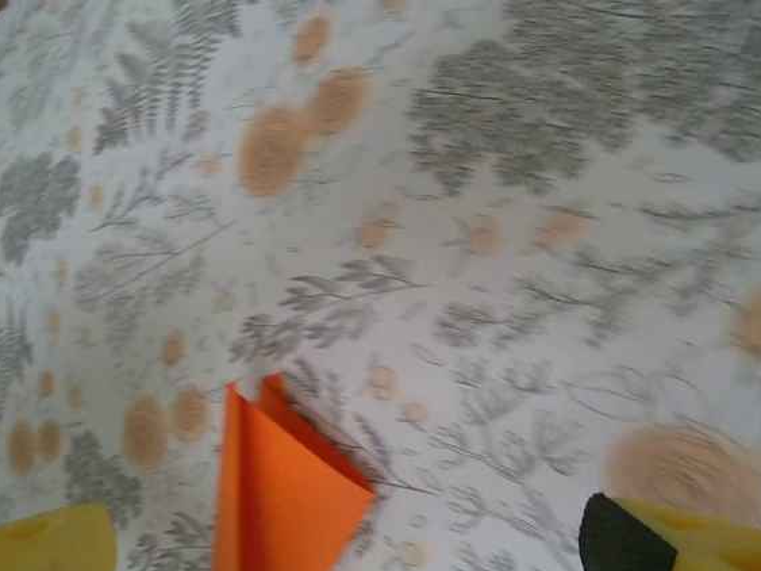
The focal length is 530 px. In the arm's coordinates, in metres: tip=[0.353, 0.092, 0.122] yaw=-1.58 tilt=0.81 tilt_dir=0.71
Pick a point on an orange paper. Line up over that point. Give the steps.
Orange paper: at (293, 499)
Spot straight below the gripper: (529, 459)
Error right in the image: about -0.094 m
Error up in the image: about -0.019 m
Image right, in the arm's axes = (cos(yaw), sin(yaw)) = (cos(-1.58), sin(-1.58)) = (-0.009, -1.000)
Image up, in the arm's axes = (-sin(yaw), cos(yaw)) = (1.000, -0.009)
Move = error right * image right + error up * image up = -0.094 * (-0.009, -1.000) + (-0.019) * (1.000, -0.009) = (-0.018, 0.094) m
Target = tip + move = (0.353, 0.092) + (-0.018, 0.094) = (0.335, 0.186) m
Length of the move = sqrt((-0.018)^2 + 0.094^2) = 0.096 m
Lined up before the move (within 0.02 m)? 0.096 >= 0.02, so no
